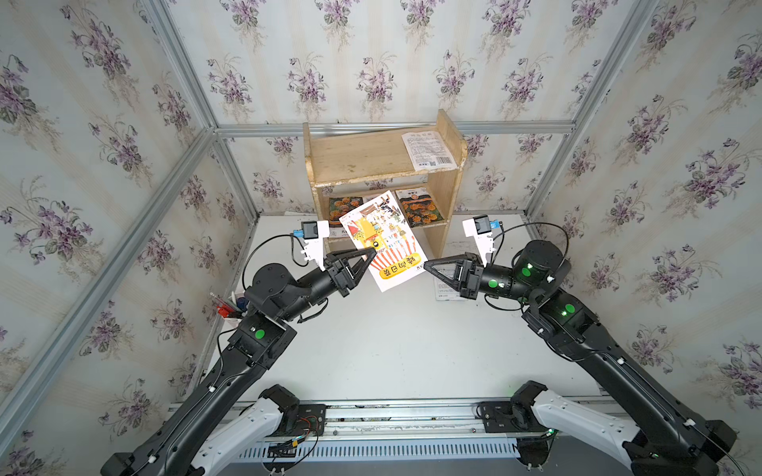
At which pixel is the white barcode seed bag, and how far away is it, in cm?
(425, 149), 78.2 cm
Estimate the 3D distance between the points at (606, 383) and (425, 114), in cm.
84.9
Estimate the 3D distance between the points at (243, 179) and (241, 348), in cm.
83.4
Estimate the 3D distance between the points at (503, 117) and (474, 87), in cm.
15.1
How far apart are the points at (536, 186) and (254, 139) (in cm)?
109.2
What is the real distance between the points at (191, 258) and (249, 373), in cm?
60.0
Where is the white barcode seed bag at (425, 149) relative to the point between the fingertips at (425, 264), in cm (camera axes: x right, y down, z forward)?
3.2, -29.3, 21.7
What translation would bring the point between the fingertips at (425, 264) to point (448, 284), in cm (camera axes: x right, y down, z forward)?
4.1, 3.5, -2.0
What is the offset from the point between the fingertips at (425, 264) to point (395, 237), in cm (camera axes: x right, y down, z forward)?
-5.8, -5.3, -0.4
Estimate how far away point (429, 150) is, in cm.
78.1
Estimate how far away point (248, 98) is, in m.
0.902
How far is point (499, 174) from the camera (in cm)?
114.9
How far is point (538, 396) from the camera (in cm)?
64.6
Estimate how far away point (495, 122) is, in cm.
98.3
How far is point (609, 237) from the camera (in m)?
0.886
